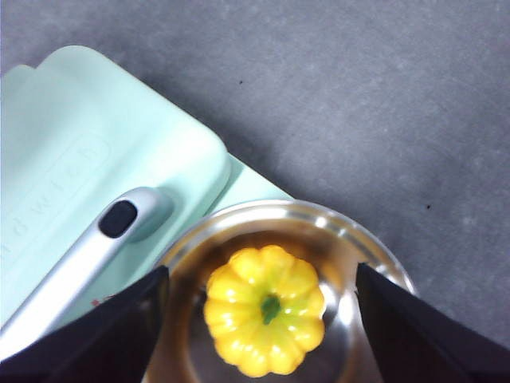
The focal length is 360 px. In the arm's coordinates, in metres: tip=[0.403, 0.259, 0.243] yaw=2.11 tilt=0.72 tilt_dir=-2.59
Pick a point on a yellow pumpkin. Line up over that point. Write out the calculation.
Yellow pumpkin: pixel (264, 309)
Going straight down, the gripper lands at: (262, 295)
Offset right in the picture ≈ 0.002 m
Offset up in the picture ≈ -0.009 m
Picture right, in the arm's axes = (cos(yaw), sin(yaw)) = (cos(2.11), sin(2.11)) = (-0.513, 0.858)
Picture up, in the arm's axes = (-sin(yaw), cos(yaw)) = (-0.858, -0.513)
Move = offset right * picture right + offset up * picture up = 0.002 * (-0.513, 0.858) + (-0.009) * (-0.858, -0.513) = (0.007, 0.006) m
Target = tip + move = (0.403, 0.259) + (0.007, 0.006) = (0.410, 0.265) m
Distance to move = sqrt(0.007^2 + 0.006^2) = 0.009 m
Lined up already (within 0.02 m)? 0.009 < 0.02, so yes
